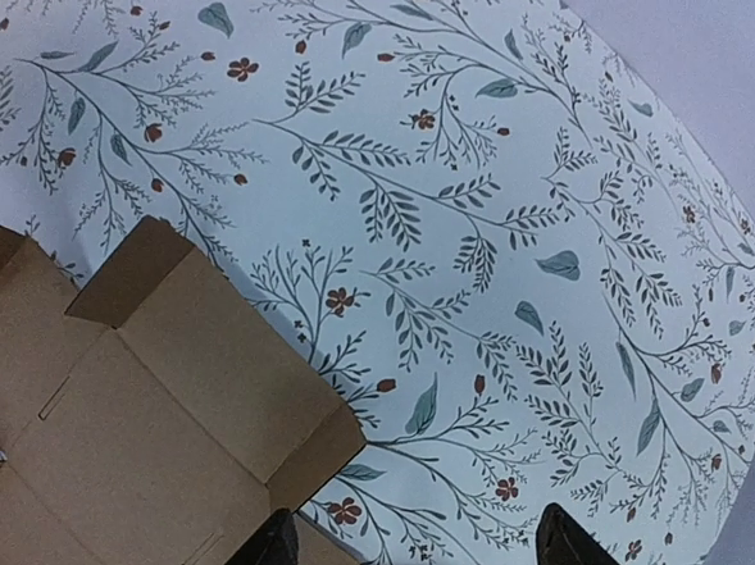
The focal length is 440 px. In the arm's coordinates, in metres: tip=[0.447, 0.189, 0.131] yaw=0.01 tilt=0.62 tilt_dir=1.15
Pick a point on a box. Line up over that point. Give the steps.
Box: at (163, 419)
Spot straight below the gripper: (356, 454)
Offset right in the picture ≈ -0.090 m
Offset up in the picture ≈ 0.011 m
Picture right, in the arm's axes = (cos(yaw), sin(yaw)) = (cos(0.01), sin(0.01)) = (1.000, 0.010)
Picture up, in the arm's axes = (-sin(yaw), cos(yaw)) = (-0.010, 1.000)
Move = offset right * picture right + offset up * picture up = -0.090 * (1.000, 0.010) + 0.011 * (-0.010, 1.000) = (-0.090, 0.010) m
New position = tip + move = (0.447, 0.189) + (-0.090, 0.010) = (0.357, 0.199) m
Length of the move = sqrt((-0.090)^2 + 0.010^2) = 0.091 m
Lined up already (within 0.02 m)? 0.091 >= 0.02, so no
